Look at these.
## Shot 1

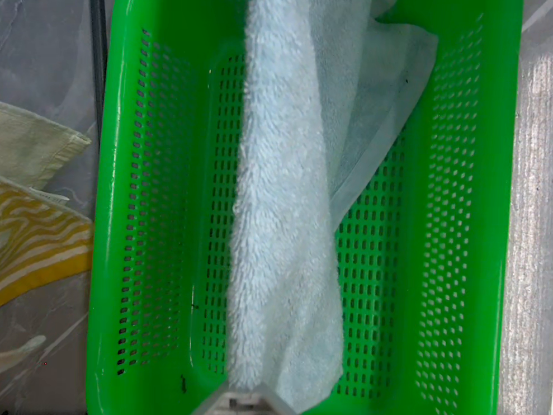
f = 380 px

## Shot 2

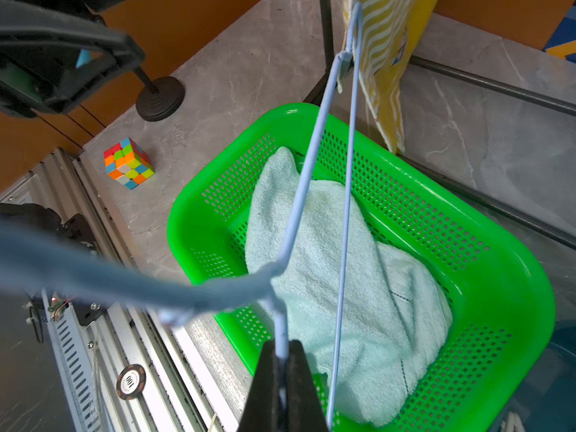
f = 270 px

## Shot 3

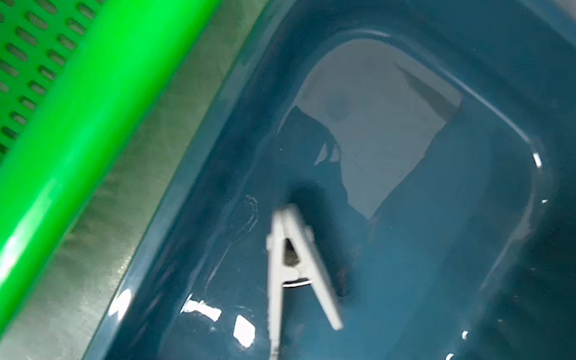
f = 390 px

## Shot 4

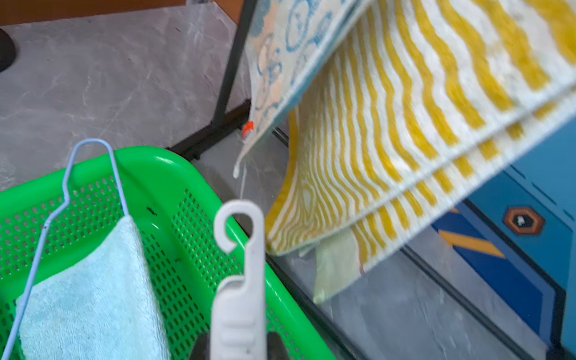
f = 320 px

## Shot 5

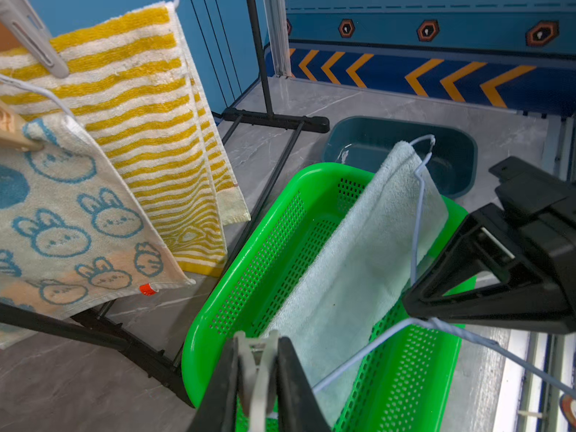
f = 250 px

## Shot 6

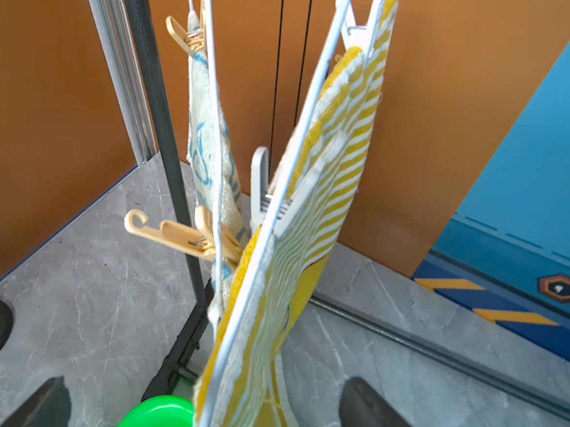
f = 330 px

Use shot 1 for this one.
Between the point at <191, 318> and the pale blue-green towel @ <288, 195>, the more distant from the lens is the point at <191, 318>.
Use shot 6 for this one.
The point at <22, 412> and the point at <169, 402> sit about 13.1 inches from each other.
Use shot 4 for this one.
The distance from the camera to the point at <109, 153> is 11.8 inches.
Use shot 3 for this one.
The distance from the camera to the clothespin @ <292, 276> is 7.0 inches.
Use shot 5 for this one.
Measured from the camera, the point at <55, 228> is 8.4 inches away.
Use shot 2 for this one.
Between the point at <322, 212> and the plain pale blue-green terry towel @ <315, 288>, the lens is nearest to the plain pale blue-green terry towel @ <315, 288>.
